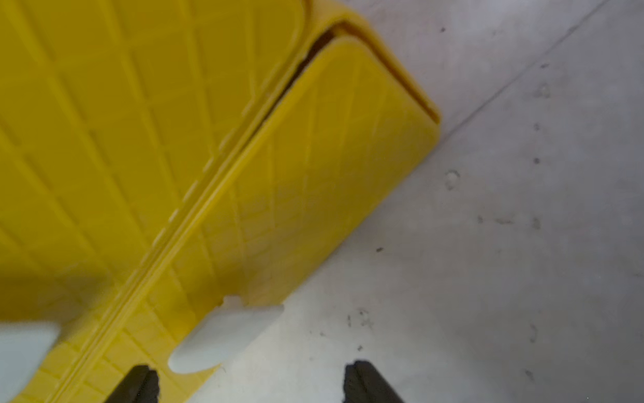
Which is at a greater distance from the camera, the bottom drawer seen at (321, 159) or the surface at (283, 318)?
the surface at (283, 318)
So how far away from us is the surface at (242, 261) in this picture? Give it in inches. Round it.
approximately 4 in
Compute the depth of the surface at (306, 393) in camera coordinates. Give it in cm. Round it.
approximately 14 cm
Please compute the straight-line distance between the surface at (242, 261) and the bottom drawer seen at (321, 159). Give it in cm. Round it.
approximately 4 cm
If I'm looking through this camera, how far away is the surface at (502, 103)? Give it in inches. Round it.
approximately 5 in
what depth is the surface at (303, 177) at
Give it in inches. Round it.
approximately 4 in
